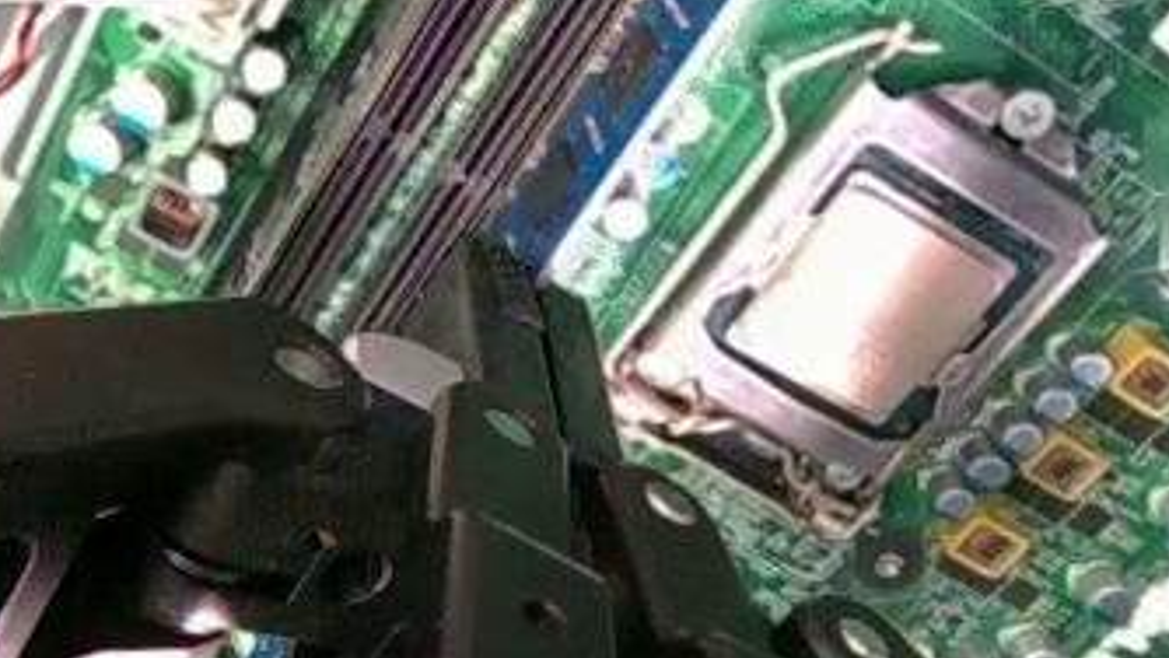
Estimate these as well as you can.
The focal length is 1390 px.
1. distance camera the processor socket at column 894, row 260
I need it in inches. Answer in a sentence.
The processor socket at column 894, row 260 lies at roughly 8.0 in from the camera.
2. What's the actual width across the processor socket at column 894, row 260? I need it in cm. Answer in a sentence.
Measured across, the processor socket at column 894, row 260 comes to 6.4 cm.
